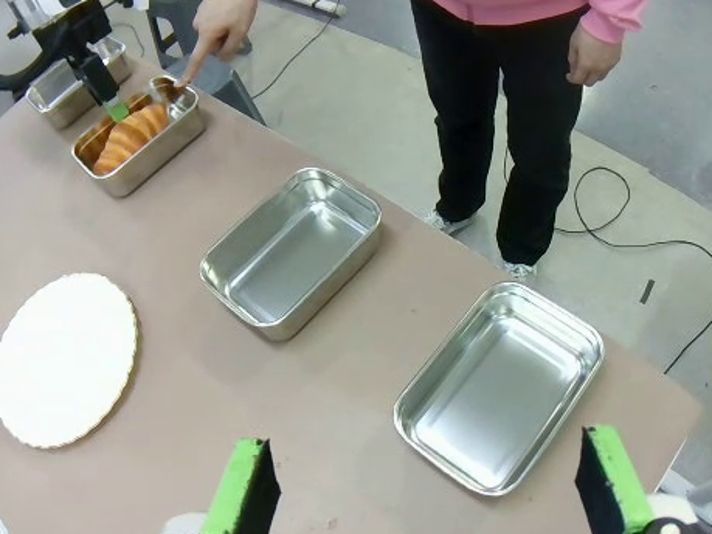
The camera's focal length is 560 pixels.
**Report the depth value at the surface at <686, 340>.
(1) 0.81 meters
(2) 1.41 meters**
(2) 1.41 meters

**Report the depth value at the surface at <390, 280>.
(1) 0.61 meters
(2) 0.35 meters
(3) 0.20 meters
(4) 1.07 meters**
(1) 0.61 meters

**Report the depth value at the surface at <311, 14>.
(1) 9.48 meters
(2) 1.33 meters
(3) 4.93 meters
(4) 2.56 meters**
(4) 2.56 meters

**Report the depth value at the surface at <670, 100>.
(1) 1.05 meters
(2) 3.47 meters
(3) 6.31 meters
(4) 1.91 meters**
(4) 1.91 meters

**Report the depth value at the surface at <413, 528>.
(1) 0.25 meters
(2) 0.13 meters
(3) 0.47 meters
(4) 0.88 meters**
(3) 0.47 meters

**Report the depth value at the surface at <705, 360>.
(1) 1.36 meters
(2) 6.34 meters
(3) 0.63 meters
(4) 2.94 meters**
(1) 1.36 meters

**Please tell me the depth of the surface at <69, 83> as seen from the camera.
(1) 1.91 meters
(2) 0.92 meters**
(2) 0.92 meters

